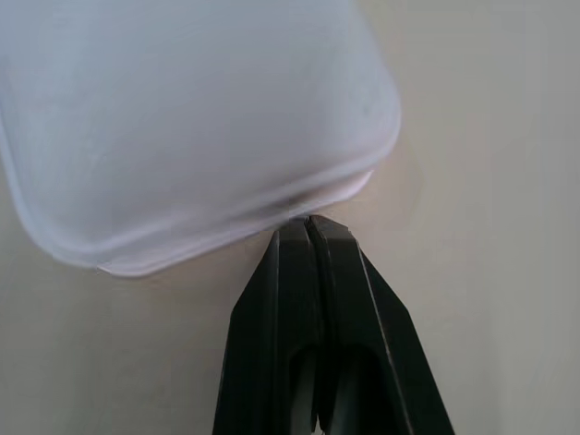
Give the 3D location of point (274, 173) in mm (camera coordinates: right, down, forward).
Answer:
(-3, -10, 82)

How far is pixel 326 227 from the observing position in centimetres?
7.7

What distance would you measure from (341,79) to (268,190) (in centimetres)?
3.1

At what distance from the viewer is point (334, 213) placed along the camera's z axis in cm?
9.4

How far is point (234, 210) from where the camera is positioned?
0.082m

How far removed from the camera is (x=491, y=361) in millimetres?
96

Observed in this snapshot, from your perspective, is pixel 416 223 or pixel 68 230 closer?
pixel 68 230

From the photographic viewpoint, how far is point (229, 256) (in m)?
0.091

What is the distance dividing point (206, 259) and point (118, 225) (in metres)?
0.023

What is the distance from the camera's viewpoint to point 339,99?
0.083 meters

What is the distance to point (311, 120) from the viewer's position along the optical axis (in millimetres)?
83

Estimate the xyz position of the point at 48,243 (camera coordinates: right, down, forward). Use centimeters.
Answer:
(-5.1, 0.5, 7.5)

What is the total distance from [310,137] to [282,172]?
1.0cm

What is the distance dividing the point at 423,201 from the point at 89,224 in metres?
0.086

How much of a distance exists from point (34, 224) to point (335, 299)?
64mm

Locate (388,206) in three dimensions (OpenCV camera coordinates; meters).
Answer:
(0.027, -0.003, 0.102)

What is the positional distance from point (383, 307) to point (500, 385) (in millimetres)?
58

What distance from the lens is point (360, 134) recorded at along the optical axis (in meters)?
0.085

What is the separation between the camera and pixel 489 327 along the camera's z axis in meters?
0.099
